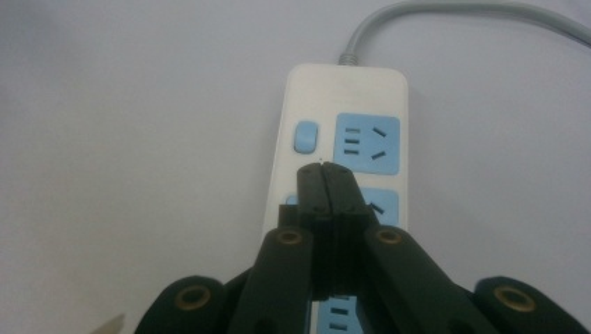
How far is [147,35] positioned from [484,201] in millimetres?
265

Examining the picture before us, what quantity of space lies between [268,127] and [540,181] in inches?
6.69

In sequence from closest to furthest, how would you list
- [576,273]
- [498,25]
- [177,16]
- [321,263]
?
[321,263]
[576,273]
[498,25]
[177,16]

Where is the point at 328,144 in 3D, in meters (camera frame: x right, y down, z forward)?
(0.018, -0.012, 0.165)

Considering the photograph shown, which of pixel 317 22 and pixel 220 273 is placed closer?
pixel 220 273

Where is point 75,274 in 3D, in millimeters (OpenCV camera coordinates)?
(-129, 64, 177)

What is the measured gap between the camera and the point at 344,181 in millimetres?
102

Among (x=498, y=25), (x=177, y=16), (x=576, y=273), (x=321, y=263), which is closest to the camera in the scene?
(x=321, y=263)

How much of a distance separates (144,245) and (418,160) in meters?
0.176

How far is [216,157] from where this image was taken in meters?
0.198

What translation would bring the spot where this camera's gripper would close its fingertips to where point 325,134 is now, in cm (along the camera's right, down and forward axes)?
(0.8, -2.4, 5.5)

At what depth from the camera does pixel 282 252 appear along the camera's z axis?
67 millimetres

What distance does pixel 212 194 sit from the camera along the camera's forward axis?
0.190 metres

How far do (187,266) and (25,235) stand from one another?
10.7 centimetres

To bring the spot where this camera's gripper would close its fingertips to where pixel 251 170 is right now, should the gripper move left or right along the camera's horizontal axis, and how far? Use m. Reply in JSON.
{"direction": "left", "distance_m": 0.036}

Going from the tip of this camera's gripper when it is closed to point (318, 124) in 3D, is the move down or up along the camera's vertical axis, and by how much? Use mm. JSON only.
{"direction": "up", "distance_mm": 30}

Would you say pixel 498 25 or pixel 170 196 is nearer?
pixel 170 196

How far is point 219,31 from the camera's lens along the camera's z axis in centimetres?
23.3

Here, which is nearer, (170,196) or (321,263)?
(321,263)

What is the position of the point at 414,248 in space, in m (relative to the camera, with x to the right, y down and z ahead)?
(0.027, 0.019, 0.068)

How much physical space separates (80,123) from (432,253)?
24.7 cm

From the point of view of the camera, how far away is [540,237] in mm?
170

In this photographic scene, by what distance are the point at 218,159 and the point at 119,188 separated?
0.066 m

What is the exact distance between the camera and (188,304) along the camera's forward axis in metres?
0.056

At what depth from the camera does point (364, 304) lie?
7.3 centimetres

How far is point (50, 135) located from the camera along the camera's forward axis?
210 mm

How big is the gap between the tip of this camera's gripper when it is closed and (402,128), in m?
0.077
